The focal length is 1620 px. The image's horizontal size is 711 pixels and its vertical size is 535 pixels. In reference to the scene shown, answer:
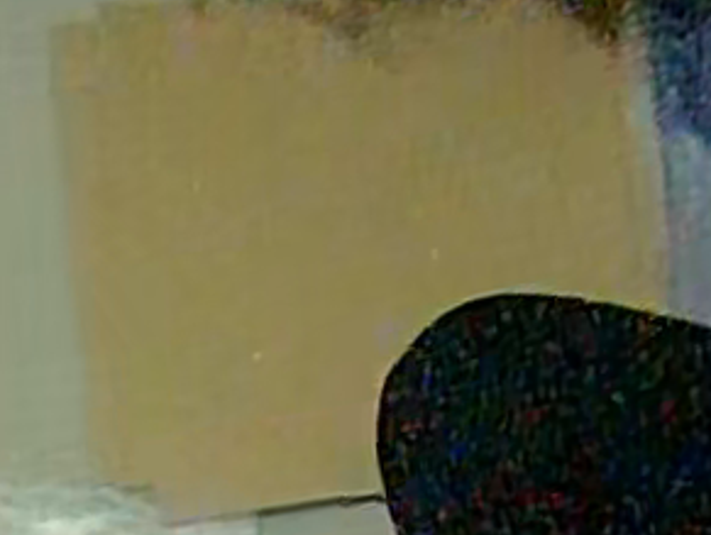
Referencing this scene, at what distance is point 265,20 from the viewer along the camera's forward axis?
751 millimetres

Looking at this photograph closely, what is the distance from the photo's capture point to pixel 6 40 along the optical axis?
2.514 ft

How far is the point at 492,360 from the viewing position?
1.898ft

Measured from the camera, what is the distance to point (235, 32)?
754 millimetres

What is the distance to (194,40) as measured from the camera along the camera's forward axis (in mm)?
753

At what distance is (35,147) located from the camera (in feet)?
2.646

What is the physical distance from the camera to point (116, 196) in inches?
32.12

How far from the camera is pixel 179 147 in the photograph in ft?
2.623

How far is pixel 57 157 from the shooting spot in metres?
0.810

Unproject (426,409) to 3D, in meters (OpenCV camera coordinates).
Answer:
(0.025, 0.051, 0.587)
